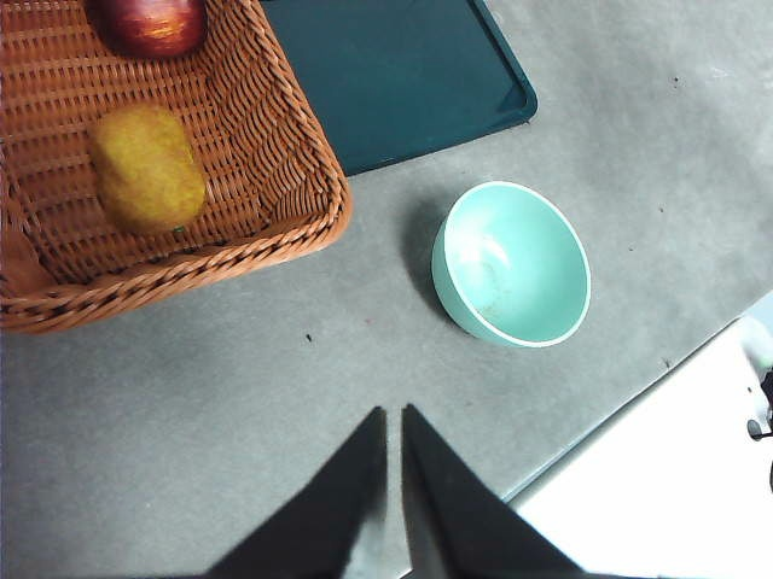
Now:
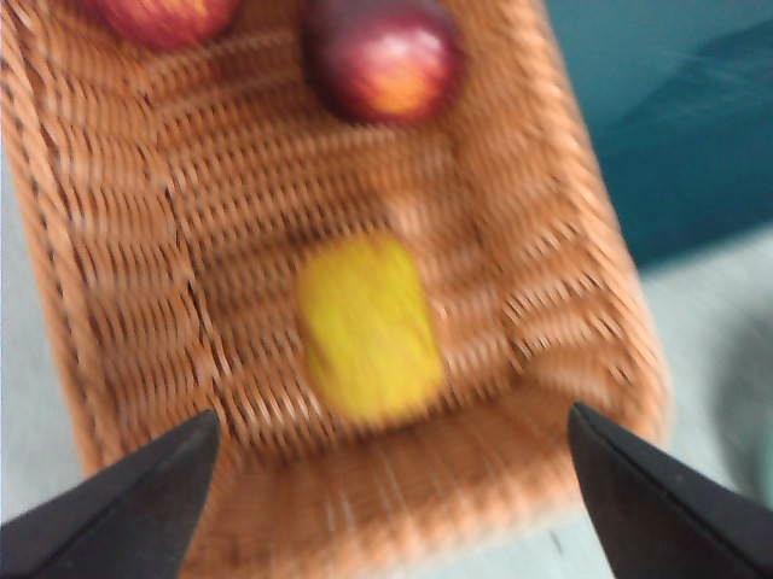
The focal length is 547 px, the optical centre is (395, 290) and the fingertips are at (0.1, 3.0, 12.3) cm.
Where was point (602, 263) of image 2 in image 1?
[302, 123]
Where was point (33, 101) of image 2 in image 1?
out of view
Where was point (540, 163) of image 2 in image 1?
[258, 73]
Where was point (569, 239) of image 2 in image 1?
[282, 116]
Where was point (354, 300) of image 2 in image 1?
[136, 133]
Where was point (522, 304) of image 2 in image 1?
[262, 172]
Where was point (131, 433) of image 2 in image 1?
out of view
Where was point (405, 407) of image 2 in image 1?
[182, 216]
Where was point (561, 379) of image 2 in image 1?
[290, 209]
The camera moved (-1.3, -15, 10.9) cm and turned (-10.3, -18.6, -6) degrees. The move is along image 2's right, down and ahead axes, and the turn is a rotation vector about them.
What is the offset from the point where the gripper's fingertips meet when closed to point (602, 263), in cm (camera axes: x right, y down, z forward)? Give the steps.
Match in image 1: (302, 123)
Lens distortion: small
Without the rotation = (302, 123) rotated by (10.3, 18.6, 6) degrees = (506, 7)
Shift in y = 7 − 263 = -256 px
Pixels from centre = 7 − 290 = -283 px
Depth = (focal length × move down − pixels from centre × move ahead) ÷ shift = (547 × (-15) − (-283) × 10.9) ÷ (-256) = (-8205 − (-3084.7)) ÷ (-256) = -5120.3 ÷ (-256) = 20.0 cm
Right of the camera = (x − centre x) × depth ÷ focal length = (602 − 395) × 20.0 ÷ 547 = 7.6 cm
Down from the camera = (y − centre y) × depth ÷ focal length = (263 − 290) × 20.0 ÷ 547 = -1.0 cm
From the fingertips = (right, down, depth) − fingertips = (7.6, -1.0, 20.0) − (0.1, 3.0, 12.3) = (7.5, -4.0, 7.7) cm
Between the fingers? no
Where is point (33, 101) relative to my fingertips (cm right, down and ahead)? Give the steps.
Match in image 1: out of view, so can't triangulate
Depth ≈ 18.7 cm
Right of the camera = (x − centre x) × depth ÷ focal length = (33 − 395) × 18.7 ÷ 547 = -12.4 cm
Down from the camera = (y − centre y) × depth ÷ focal length = (101 − 290) × 18.7 ÷ 547 = -6.5 cm
From the fingertips = (right, down, depth) − fingertips = (-12.4, -6.5, 18.7) − (0.1, 3.0, 12.3) = (-12.5, -9.5, 6.4) cm
Between the fingers? no
